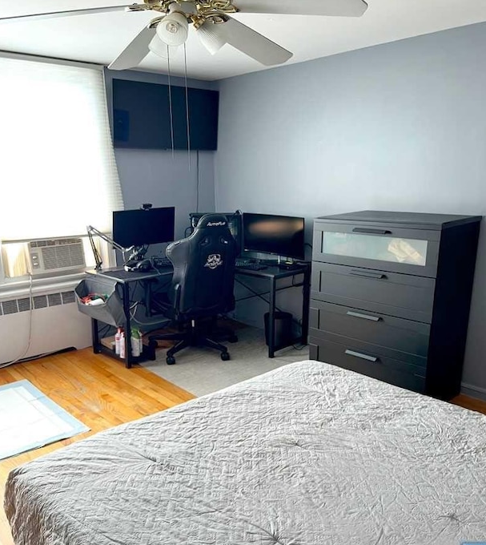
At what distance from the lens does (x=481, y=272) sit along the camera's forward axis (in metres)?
3.04

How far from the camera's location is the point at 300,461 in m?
1.52

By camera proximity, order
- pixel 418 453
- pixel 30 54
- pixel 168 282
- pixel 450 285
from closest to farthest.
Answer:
pixel 418 453
pixel 450 285
pixel 30 54
pixel 168 282

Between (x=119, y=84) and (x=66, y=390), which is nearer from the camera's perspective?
(x=66, y=390)

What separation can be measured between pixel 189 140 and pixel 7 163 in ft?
5.43

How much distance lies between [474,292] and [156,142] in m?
2.93

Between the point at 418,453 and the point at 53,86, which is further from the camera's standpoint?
the point at 53,86

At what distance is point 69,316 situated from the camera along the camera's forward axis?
159 inches

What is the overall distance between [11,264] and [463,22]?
3.56 meters

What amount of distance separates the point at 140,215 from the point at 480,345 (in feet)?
9.05

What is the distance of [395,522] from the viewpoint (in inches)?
49.5

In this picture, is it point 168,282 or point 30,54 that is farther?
point 168,282

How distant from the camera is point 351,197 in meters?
3.73

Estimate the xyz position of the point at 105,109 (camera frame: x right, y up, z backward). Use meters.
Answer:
(-1.16, 1.37, -4.01)

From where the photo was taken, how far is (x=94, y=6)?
7.94ft

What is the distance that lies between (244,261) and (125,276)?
44.6 inches

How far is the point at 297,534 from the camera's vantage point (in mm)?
1217

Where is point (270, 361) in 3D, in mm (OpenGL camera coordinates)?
(221, -719, -3857)

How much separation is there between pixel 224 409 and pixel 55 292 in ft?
8.44

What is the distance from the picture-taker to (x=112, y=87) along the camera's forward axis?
4023 mm

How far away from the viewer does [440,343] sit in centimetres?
291

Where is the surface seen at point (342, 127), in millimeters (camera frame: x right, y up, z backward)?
(773, 1131, -3698)

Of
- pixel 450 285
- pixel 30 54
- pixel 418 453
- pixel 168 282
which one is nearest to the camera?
pixel 418 453
